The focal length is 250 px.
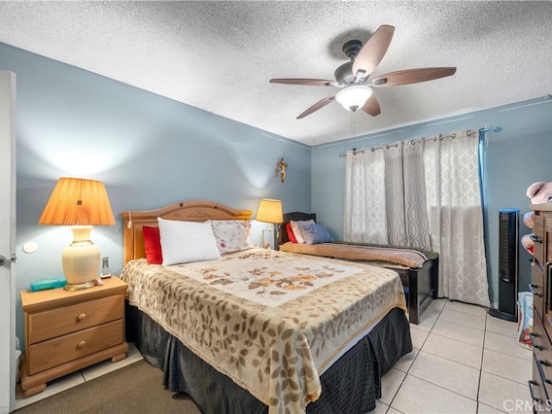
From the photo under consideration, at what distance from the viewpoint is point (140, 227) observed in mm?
2457

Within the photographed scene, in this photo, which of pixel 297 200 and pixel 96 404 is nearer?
pixel 96 404

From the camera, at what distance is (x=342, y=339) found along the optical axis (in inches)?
52.0

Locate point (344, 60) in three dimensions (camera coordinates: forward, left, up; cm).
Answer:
(200, -56, 120)

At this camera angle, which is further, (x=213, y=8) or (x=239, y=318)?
(x=213, y=8)

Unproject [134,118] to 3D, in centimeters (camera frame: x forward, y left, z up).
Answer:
(250, 144, 91)

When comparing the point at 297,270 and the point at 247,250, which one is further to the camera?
the point at 247,250

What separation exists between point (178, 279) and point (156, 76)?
1.87 meters

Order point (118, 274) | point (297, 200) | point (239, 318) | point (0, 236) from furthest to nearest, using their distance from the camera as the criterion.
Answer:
1. point (297, 200)
2. point (118, 274)
3. point (0, 236)
4. point (239, 318)

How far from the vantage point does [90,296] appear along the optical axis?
5.90 ft

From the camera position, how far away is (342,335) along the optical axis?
132cm

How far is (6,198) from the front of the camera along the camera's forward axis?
57.8 inches

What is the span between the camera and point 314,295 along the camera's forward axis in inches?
56.5

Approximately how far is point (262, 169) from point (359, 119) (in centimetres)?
156

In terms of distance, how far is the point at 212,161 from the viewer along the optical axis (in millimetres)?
3173

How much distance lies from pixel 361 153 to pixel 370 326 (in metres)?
3.05

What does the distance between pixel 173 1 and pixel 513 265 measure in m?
3.86

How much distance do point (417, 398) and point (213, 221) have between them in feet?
7.74

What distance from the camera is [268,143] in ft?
12.9

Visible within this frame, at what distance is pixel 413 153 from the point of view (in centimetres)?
348

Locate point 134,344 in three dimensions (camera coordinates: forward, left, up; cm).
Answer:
(220, 126, -123)

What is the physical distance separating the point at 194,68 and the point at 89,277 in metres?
1.92

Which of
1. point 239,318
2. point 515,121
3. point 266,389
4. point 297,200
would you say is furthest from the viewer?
point 297,200
